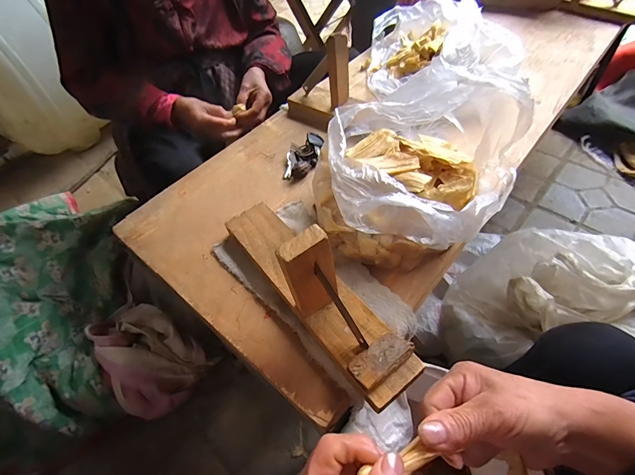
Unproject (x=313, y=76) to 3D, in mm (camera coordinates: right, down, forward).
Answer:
(-7, -278, 601)

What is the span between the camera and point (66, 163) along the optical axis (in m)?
1.348

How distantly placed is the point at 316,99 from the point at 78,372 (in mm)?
703

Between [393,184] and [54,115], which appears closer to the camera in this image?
[393,184]

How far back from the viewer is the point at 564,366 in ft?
1.162

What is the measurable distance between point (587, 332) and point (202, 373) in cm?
72.1

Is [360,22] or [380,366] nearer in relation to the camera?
[380,366]

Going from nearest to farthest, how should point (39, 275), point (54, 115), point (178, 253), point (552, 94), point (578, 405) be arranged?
point (578, 405), point (178, 253), point (552, 94), point (39, 275), point (54, 115)

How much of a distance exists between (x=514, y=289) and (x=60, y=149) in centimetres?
151.4

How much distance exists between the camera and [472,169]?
1.387ft

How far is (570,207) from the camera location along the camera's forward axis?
1.041m

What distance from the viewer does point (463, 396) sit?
0.259m

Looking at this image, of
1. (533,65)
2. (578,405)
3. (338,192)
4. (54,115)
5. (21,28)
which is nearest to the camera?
(578,405)

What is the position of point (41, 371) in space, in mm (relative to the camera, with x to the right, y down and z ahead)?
(-564, 275, 713)

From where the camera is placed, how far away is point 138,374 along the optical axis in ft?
2.313

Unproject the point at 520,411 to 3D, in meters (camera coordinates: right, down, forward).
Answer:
(0.138, 0.118, 0.237)

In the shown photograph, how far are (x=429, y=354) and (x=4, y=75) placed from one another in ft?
4.585

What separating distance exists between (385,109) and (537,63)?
1.611 ft

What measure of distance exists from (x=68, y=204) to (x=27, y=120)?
1.092 feet

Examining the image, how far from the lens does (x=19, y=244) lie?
0.802m

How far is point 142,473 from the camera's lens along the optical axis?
69.6 cm

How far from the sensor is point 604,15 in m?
0.736

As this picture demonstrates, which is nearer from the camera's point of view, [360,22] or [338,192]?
[338,192]
